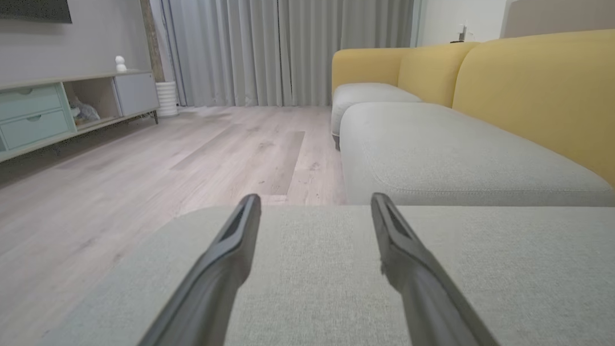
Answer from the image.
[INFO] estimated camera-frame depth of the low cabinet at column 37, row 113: 1566 millimeters
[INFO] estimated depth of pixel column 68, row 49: 2111 millimeters
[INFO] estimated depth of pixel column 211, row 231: 384 millimeters
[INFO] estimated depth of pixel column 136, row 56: 2854 millimeters
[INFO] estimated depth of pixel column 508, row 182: 564 millimeters
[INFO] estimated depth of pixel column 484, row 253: 297 millimeters
